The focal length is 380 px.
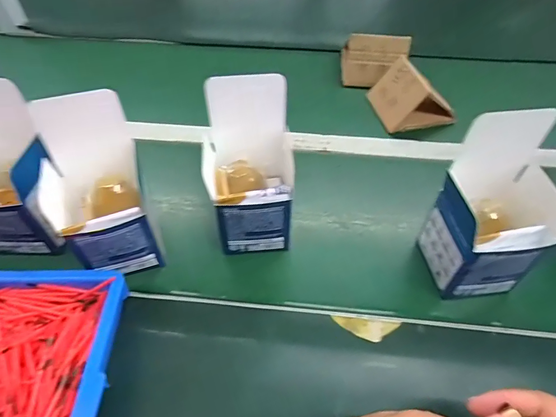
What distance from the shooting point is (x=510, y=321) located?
19.66 inches

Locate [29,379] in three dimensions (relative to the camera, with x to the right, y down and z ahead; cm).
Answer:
(-21.9, 15.1, 33.2)

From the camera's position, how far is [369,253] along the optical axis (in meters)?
0.530

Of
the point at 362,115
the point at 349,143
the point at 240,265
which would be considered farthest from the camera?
the point at 362,115

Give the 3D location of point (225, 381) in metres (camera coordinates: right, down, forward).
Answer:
(-0.053, 0.172, 0.376)

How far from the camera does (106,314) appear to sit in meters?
0.349

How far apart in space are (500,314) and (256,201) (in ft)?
1.206

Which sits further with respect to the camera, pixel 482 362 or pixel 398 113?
pixel 398 113

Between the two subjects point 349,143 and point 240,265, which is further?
point 349,143

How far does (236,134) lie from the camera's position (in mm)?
421

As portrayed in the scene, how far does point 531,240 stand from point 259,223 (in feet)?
0.874

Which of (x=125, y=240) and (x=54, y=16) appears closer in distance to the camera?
(x=125, y=240)

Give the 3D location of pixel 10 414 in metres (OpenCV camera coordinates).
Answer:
(-0.222, 0.171, 0.312)

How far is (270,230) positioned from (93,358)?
21.0cm

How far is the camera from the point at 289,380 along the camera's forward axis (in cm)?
37.1

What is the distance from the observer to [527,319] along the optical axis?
490 mm

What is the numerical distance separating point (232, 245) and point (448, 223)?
23.4cm

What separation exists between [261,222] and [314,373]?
16.0 centimetres

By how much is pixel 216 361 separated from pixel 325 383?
4.29 inches

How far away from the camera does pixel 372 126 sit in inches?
25.10

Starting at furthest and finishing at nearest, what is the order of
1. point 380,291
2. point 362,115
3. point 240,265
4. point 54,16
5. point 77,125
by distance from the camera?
point 54,16, point 362,115, point 380,291, point 240,265, point 77,125

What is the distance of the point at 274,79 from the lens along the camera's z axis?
0.378 m

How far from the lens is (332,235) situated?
0.557 m
